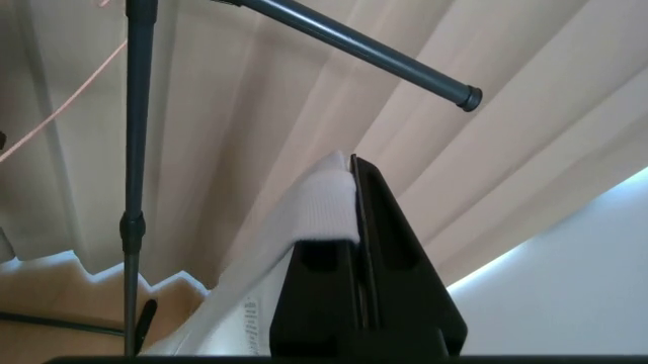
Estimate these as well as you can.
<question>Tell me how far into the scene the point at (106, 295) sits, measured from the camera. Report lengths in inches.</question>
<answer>Around 44.2 inches.</answer>
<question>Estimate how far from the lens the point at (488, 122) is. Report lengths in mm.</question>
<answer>653 millimeters, roughly.</answer>
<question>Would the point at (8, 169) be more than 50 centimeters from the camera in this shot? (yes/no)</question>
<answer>Yes</answer>
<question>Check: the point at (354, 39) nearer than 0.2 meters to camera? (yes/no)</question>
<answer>No</answer>
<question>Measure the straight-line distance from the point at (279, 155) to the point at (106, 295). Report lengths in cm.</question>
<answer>Around 88.7 centimeters, point to point.</answer>
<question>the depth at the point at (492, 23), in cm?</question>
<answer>51.7 centimeters from the camera.</answer>
